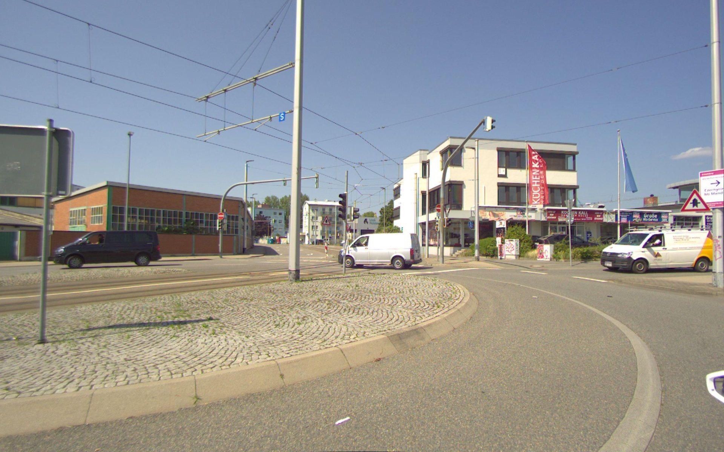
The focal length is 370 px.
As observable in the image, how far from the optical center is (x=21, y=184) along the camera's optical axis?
4.71 metres

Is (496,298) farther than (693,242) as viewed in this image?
No

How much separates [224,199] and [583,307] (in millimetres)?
35642

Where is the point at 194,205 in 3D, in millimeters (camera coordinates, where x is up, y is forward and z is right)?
(2124, 34972, -16086)

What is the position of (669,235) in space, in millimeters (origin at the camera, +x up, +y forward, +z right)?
(-292, 17377, 14271)

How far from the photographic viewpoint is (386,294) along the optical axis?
328 inches

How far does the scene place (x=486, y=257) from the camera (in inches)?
1061

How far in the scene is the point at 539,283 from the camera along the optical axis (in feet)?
40.7

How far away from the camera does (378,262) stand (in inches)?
817

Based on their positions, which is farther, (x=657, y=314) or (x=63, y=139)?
(x=657, y=314)

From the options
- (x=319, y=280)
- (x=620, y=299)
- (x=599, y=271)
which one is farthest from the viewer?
(x=599, y=271)

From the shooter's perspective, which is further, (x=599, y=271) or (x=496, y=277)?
(x=599, y=271)

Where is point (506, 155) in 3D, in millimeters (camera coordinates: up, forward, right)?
(7210, 37952, 14526)

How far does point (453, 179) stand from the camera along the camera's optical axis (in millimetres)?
36875

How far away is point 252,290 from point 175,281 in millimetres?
5221

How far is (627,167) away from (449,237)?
63.1 ft

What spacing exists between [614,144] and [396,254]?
16.6 m

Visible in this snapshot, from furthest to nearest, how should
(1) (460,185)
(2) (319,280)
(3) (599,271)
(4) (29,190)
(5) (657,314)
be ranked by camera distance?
(1) (460,185)
(3) (599,271)
(2) (319,280)
(5) (657,314)
(4) (29,190)

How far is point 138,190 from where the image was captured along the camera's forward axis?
31.2 metres

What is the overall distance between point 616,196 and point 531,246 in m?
6.00

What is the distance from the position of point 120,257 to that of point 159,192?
14021 millimetres

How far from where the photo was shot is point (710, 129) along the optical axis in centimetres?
1239

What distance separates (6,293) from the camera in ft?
34.5
